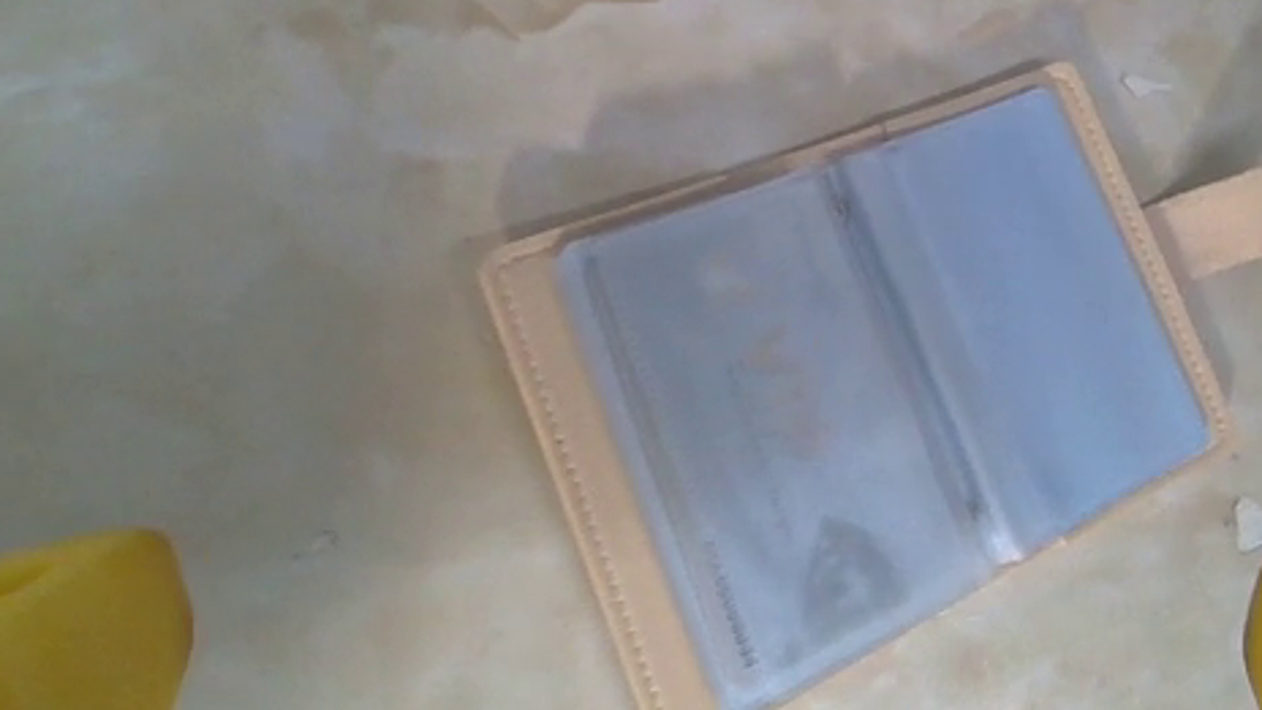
Does the pale card fit in 0.1 m of space side to side? Write 1 for yes and 0 for no.
Answer:
1
What's the distance from my viewpoint to the pale card, in meters?
Answer:
0.217 m
What does the pale card measure lengthwise, in meters?
Answer:
0.097 m
